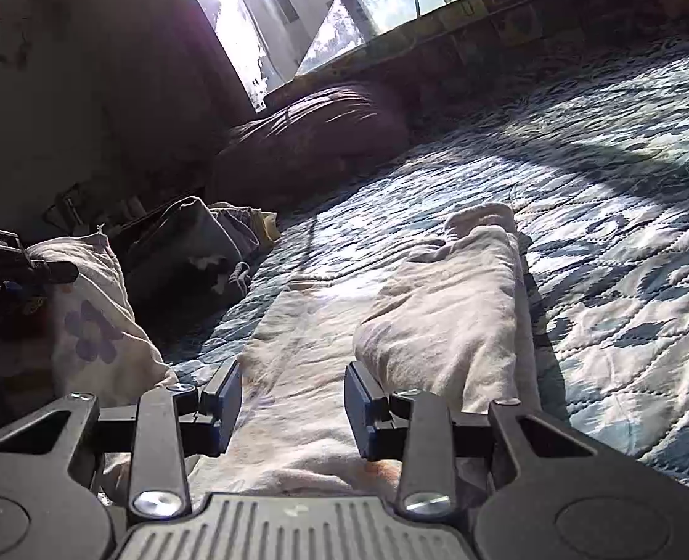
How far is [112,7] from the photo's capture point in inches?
74.32

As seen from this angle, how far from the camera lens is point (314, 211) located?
1.15m

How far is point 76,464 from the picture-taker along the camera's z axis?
2.42 inches

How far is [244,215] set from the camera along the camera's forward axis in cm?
90.3

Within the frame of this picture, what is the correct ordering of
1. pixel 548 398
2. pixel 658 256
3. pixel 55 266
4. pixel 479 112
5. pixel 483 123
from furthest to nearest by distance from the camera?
pixel 479 112 → pixel 483 123 → pixel 55 266 → pixel 658 256 → pixel 548 398

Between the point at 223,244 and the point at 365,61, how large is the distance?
1290 millimetres

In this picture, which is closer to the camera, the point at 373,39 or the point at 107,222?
the point at 373,39

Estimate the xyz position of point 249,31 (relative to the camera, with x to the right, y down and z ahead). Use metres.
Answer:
(-0.403, -1.111, 1.804)

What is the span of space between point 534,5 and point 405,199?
1.24 meters

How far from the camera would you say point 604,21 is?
1.34 metres

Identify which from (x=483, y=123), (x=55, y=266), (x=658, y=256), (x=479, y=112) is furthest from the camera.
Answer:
(x=479, y=112)

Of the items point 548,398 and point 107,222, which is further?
point 107,222

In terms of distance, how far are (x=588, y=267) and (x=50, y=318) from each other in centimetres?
40.3

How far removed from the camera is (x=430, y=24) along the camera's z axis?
154.9 cm

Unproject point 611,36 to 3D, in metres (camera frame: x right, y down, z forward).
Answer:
(1.058, -0.903, 1.364)

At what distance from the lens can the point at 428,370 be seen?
0.706 feet

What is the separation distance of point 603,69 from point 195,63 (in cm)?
175.9

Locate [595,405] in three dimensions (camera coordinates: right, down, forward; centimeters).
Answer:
(12.1, 6.0, 19.1)

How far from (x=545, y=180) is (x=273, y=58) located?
1659 mm

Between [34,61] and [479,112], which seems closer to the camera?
[479,112]

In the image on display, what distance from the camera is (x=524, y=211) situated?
0.46 metres

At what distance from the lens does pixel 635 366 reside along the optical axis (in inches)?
7.69

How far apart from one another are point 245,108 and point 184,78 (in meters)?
0.38
